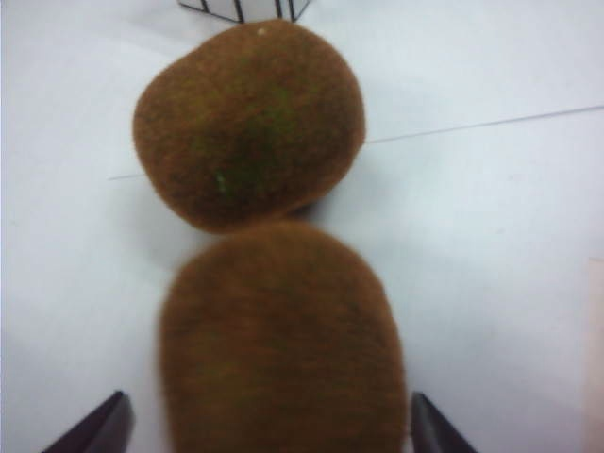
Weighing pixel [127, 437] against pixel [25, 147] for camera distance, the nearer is pixel [127, 437].
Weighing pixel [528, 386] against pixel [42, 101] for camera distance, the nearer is pixel [528, 386].
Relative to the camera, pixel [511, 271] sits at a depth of fourteen centimetres.
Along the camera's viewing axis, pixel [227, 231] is thirteen centimetres out.
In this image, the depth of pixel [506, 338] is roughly thirteen centimetres.
